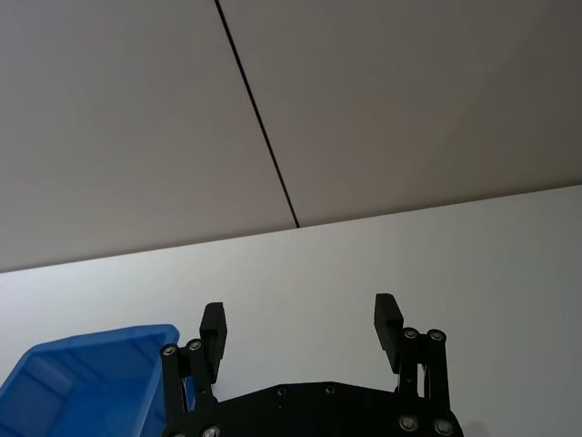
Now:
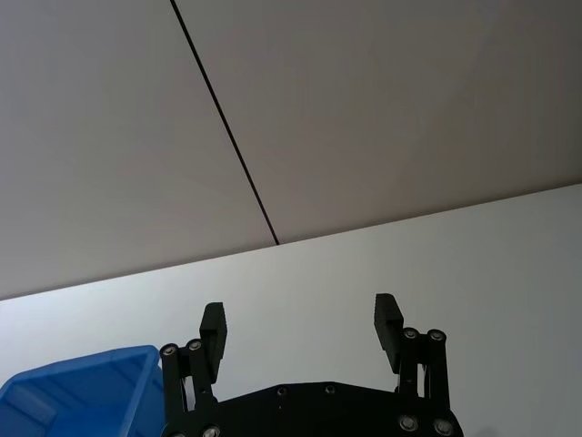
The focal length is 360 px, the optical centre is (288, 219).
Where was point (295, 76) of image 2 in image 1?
[328, 50]
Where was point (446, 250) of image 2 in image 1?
[476, 242]
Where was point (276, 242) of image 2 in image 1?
[297, 225]
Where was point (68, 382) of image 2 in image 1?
[86, 356]
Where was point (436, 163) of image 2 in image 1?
[472, 150]
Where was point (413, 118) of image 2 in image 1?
[451, 101]
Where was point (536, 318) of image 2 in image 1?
[575, 318]
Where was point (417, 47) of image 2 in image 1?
[464, 23]
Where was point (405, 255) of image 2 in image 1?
[432, 245]
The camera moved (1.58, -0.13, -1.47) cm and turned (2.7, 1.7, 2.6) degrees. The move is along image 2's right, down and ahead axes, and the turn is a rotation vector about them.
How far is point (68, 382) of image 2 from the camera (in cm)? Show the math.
Match in image 1: (86, 356)
Lens distortion: small
With the camera's turn undone = (86, 356) rotated by (-2.7, -1.7, -2.6) degrees = (75, 388)
Disparity in x = 75 − 68 = 7 px, too small to triangulate
Depth by eye ≈ 37.0 cm
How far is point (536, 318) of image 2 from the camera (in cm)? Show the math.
Match in image 1: (575, 318)
Lens distortion: small
With the camera's turn undone = (575, 318) rotated by (-2.7, -1.7, -2.6) degrees = (566, 321)
Disparity in x = 566 − 536 = 30 px
Pixels from centre = 566 − 288 = 278 px
Depth = (focal length × move right − pixels from centre × move ahead) ÷ disparity = (360 × 1.58 − 278 × (-1.47)) ÷ 30 = (568.8 − (-408.66)) ÷ 30 = 977.46 ÷ 30 = 32.6 cm
